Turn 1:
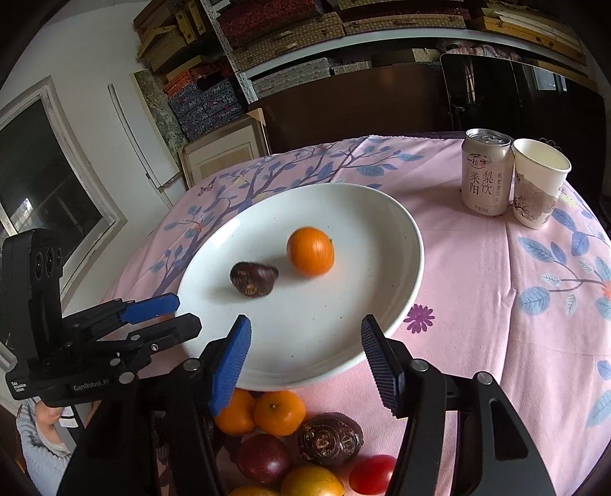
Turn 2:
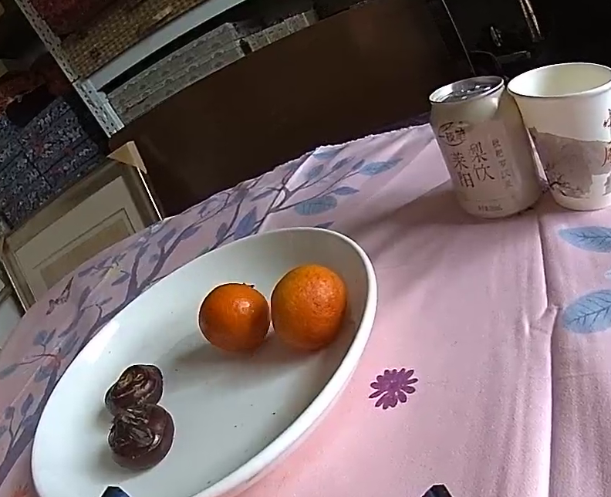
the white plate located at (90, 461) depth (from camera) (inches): 10.6
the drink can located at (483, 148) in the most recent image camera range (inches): 11.6
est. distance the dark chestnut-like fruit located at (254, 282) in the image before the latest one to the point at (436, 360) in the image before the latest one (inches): 6.9
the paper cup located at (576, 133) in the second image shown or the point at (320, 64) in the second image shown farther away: point at (320, 64) in the second image shown
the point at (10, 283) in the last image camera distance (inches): 57.9
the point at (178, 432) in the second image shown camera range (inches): 10.5
